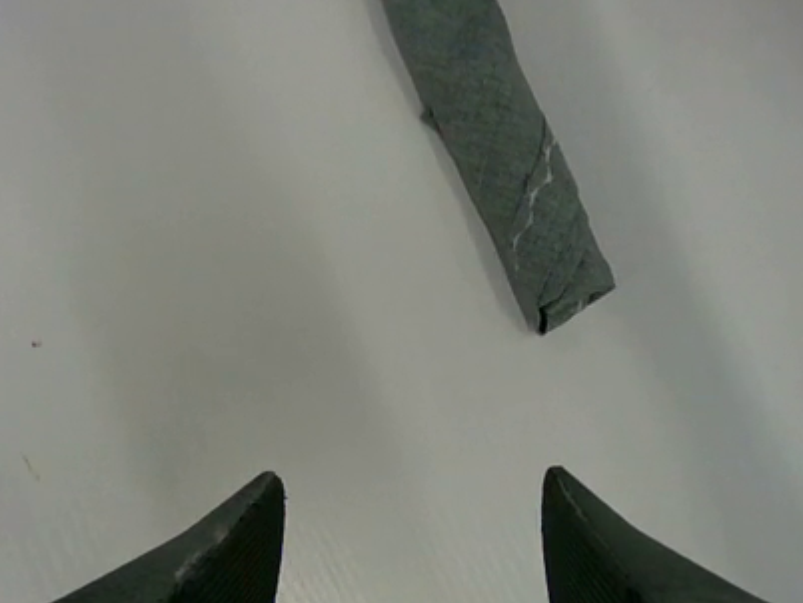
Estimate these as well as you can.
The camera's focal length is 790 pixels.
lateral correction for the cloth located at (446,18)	Right.
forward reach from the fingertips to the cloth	283mm.
